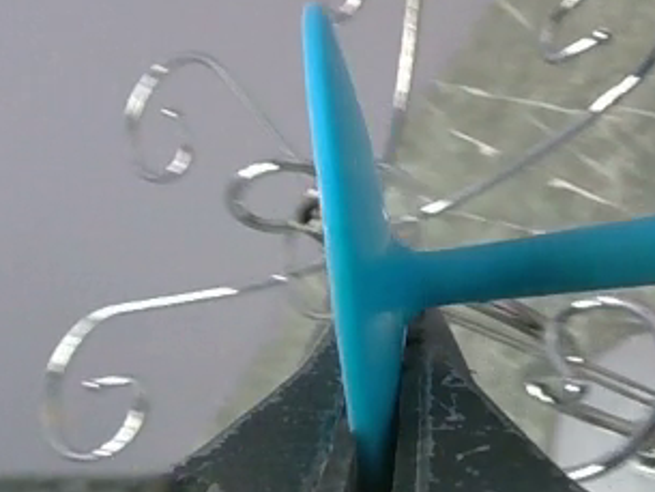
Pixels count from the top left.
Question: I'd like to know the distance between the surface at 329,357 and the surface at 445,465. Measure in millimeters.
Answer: 33 mm.

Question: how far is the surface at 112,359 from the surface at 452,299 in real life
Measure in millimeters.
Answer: 612 mm.

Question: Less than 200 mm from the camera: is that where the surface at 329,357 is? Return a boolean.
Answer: True

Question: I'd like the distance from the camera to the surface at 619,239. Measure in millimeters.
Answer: 125 mm.

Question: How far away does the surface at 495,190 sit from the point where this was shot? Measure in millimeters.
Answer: 686 mm.

